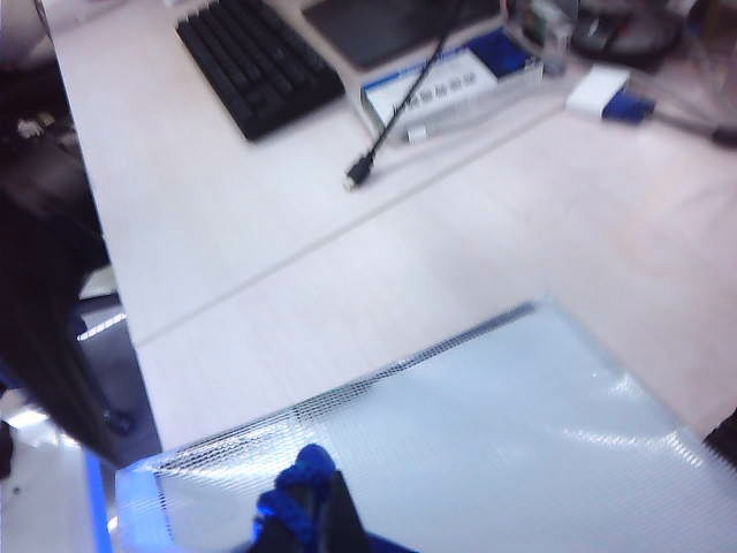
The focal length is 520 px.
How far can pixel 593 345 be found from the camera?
388mm

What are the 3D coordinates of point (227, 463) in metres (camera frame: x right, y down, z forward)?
(-0.103, 0.132, 0.367)

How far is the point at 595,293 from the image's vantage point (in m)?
0.41

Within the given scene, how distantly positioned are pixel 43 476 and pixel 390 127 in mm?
448

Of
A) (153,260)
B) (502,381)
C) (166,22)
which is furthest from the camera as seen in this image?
(166,22)

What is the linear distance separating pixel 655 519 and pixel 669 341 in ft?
0.41

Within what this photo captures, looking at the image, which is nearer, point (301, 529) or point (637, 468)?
point (301, 529)

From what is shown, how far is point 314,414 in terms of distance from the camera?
40.4 cm

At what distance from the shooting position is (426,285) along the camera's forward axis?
0.46 meters

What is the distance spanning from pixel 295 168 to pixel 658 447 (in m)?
0.44

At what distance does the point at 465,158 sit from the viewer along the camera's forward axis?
0.54 meters

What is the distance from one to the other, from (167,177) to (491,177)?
386 mm

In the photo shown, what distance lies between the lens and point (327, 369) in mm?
426

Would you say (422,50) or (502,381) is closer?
(502,381)

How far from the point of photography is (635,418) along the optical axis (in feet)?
1.15

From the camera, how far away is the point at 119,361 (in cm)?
142.9

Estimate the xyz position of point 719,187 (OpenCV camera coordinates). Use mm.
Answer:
(293, -75, 448)
